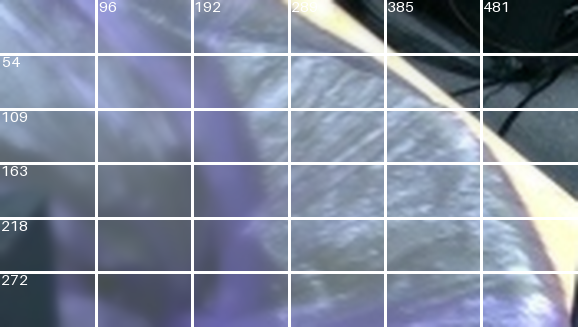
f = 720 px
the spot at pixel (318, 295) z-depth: 17.0 centimetres
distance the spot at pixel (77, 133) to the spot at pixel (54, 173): 1.3 centimetres
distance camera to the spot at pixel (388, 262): 17.0 centimetres
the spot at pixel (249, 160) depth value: 18.7 centimetres
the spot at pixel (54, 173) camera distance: 19.3 centimetres
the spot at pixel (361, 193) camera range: 17.9 centimetres
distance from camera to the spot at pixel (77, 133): 19.5 centimetres
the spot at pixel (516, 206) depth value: 17.5 centimetres
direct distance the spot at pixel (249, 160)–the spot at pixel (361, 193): 3.1 centimetres
